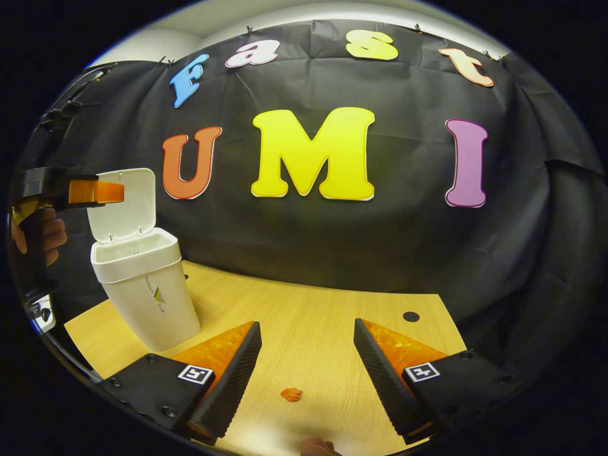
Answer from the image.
lens-to-bin at column 145, row 291 distance ... 27 centimeters
the bare tabletop at column 307, row 316 → the bin at column 145, row 291 length ... 39 centimeters
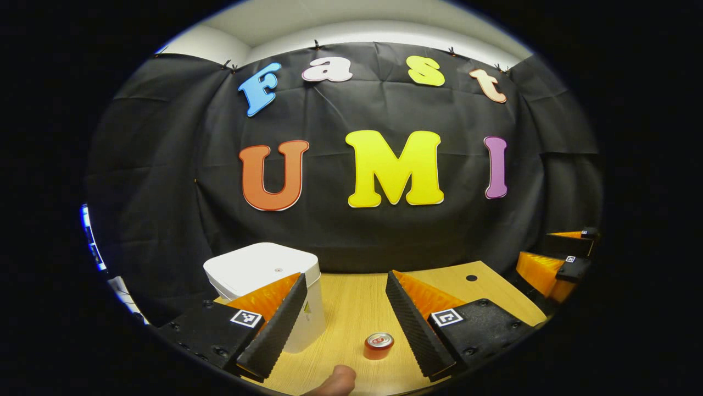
lens-to-garbage bin at column 263, row 275 distance ... 24 centimeters
pixel column 350, row 217 → the garbage bin at column 263, row 275 length ... 37 centimeters
